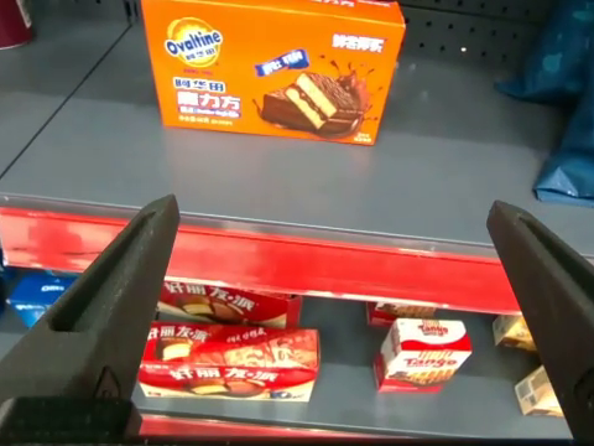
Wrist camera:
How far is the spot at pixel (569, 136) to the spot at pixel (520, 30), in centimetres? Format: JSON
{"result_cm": 19.6}
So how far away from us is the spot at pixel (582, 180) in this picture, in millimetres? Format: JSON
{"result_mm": 308}
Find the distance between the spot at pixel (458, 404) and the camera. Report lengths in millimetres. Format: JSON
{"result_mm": 639}
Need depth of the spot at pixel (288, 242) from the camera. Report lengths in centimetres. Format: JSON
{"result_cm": 26.8}
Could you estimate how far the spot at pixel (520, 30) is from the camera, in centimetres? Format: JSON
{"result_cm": 45.0}
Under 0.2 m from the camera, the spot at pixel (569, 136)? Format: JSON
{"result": false}
